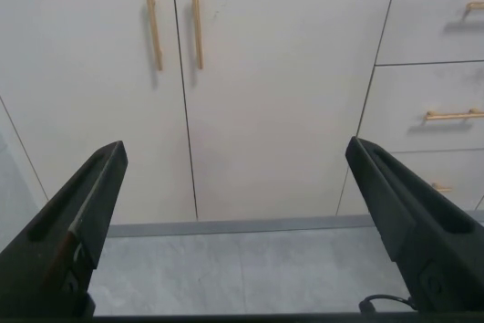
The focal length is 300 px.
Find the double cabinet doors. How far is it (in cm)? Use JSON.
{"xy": [171, 105], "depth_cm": 66.1}
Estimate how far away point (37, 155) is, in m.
0.72
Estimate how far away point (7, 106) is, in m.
0.65
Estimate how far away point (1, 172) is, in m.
0.68
